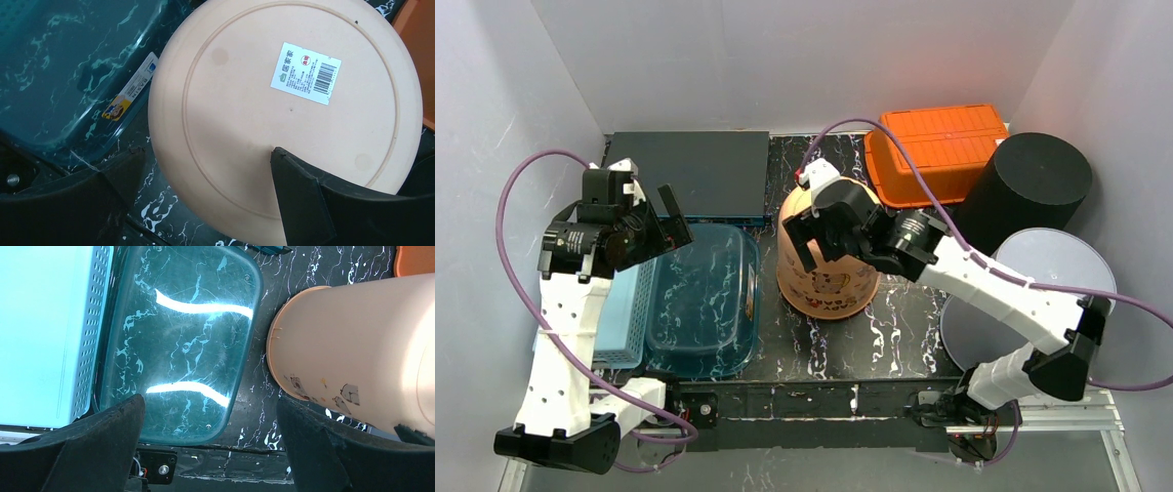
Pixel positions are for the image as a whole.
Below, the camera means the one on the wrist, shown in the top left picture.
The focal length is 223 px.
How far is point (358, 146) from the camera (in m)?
0.152
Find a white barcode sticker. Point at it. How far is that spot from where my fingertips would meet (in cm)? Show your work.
Where the fingertips would meet: at (206, 151), depth ≈ 14.9 cm
White barcode sticker: at (306, 73), depth ≈ 15.4 cm
Ahead = object depth − fingertip depth = 15.4 − 14.9 = 0.5 cm
Right of the fingertips ≈ 6.9 cm
Down from the fingertips ≈ -5.4 cm
Straight-line distance = √(ahead² + right² + down²) = √(0.5² + 6.9² + (-5.4)²) = 8.8 cm
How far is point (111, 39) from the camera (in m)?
0.392
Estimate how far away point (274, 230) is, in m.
0.147
